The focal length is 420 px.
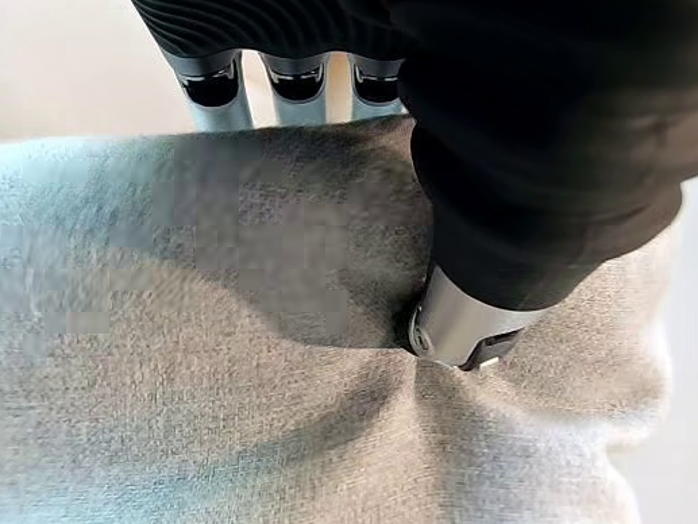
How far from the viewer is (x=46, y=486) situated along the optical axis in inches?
3.56

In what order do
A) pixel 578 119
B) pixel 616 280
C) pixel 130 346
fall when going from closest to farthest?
pixel 578 119, pixel 130 346, pixel 616 280

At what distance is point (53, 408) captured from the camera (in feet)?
0.294

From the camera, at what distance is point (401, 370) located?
0.330ft

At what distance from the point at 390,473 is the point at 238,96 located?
0.103 m

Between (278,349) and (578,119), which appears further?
(278,349)

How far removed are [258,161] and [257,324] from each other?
0.034m

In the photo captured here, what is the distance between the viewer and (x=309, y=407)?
0.094 metres

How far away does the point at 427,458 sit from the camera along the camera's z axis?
0.101 meters

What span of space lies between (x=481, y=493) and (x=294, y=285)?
6.7 centimetres

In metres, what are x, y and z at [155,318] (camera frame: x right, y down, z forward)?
(-0.039, 0.011, 0.083)

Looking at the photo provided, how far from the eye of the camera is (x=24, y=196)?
0.087 meters

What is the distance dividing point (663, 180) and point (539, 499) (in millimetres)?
83

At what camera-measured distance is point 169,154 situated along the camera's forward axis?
8.4 cm

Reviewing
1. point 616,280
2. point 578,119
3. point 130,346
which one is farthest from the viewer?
point 616,280

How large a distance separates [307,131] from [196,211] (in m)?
0.028

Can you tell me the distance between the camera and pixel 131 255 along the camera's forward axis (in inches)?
3.24

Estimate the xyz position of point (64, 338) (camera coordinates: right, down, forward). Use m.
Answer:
(-0.060, 0.016, 0.087)

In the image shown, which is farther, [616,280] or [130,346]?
[616,280]

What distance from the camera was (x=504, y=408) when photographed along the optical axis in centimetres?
10.8

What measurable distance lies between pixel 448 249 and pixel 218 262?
0.146ft

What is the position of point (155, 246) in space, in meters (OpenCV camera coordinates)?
(-0.038, -0.003, 0.082)

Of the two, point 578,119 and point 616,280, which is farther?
point 616,280
